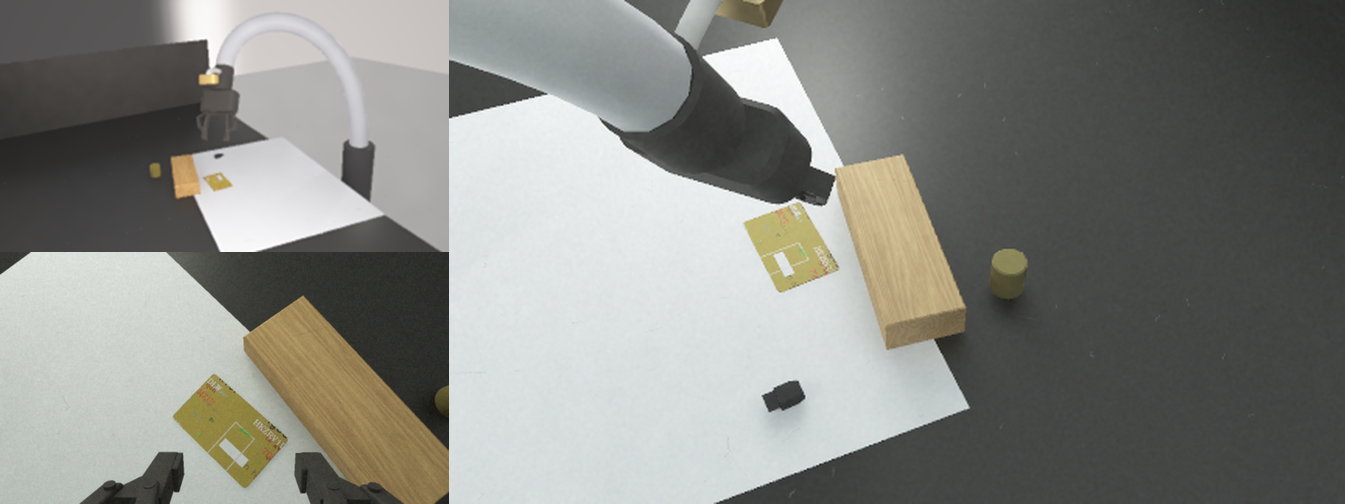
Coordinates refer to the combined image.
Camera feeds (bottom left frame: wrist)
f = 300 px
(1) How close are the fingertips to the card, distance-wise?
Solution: 0.109 meters
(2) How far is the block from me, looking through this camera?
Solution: 0.215 meters
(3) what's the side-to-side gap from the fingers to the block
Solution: right by 0.081 meters
